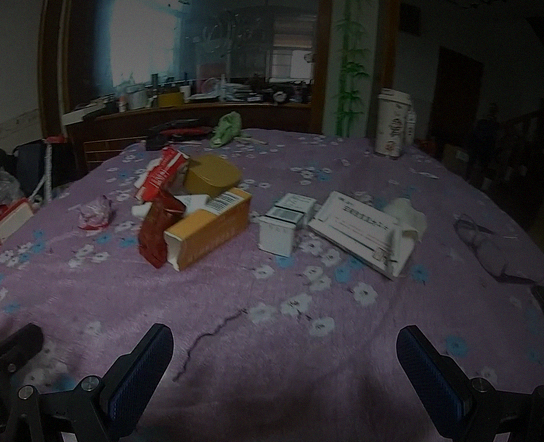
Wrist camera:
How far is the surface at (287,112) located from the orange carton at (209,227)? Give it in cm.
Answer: approx. 81 centimetres
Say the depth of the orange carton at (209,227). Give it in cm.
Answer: approx. 24 centimetres
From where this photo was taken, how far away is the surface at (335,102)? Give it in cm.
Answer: approx. 104 centimetres
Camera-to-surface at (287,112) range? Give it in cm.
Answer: approx. 93 centimetres
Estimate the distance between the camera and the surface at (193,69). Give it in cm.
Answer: approx. 102 centimetres
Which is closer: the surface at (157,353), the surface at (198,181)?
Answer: the surface at (157,353)
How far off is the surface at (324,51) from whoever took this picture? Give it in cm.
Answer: approx. 82 centimetres
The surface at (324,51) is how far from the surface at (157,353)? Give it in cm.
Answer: approx. 102 centimetres
